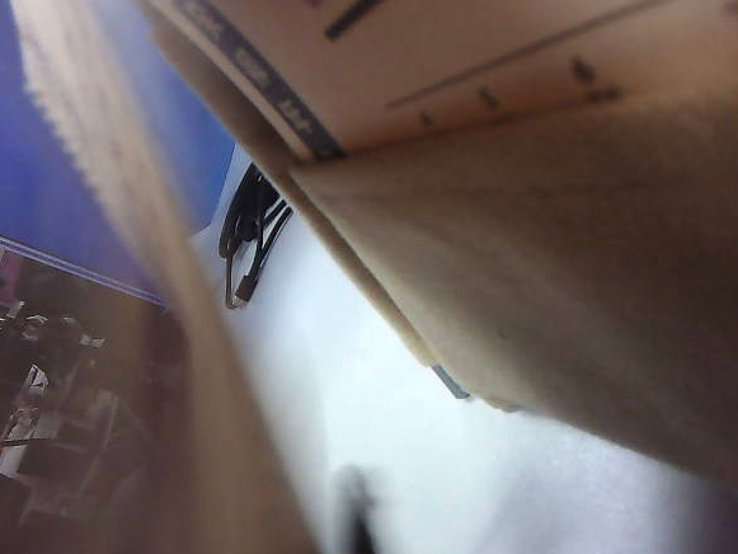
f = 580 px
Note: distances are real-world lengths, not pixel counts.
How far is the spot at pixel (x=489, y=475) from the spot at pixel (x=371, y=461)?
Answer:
5.9 centimetres
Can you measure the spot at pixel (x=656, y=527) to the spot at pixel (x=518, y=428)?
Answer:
4.2 centimetres
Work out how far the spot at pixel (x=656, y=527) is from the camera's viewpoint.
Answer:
10.8 centimetres
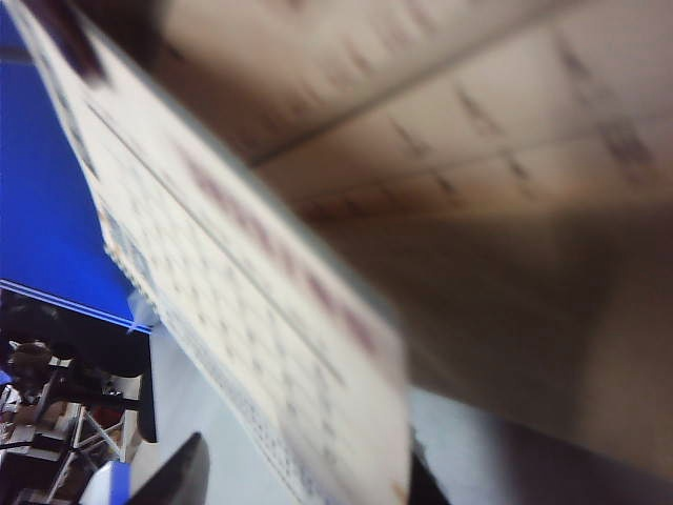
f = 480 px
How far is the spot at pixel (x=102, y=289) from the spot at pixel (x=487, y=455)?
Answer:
55.4 centimetres
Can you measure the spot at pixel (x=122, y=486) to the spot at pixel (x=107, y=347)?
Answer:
135.6 centimetres
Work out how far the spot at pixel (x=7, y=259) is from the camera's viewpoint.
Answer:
53.6 centimetres
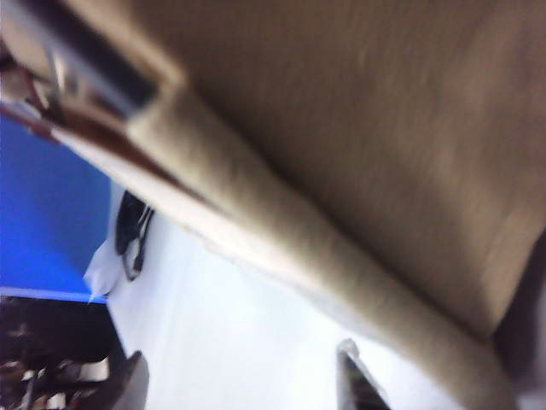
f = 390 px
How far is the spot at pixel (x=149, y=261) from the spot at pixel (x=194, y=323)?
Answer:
17.7 centimetres
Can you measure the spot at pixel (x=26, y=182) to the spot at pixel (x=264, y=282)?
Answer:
49.1 centimetres
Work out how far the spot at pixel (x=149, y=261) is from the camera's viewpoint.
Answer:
46.2 centimetres
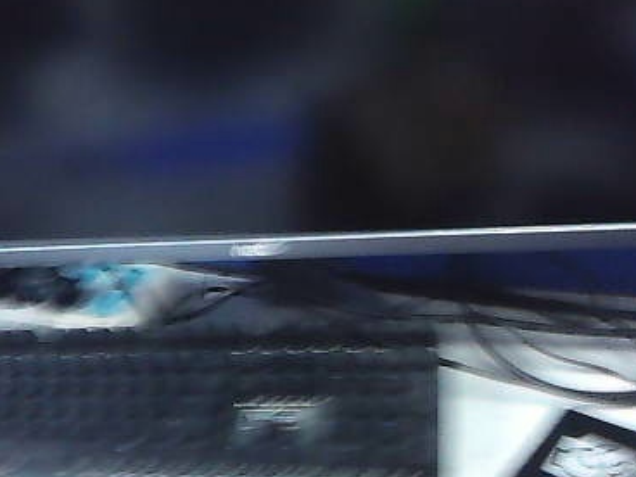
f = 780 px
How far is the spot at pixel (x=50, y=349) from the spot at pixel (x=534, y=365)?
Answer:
36.8 centimetres
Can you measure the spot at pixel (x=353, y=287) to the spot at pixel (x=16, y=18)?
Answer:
34.2 centimetres
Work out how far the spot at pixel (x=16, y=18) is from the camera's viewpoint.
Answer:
44.3 centimetres
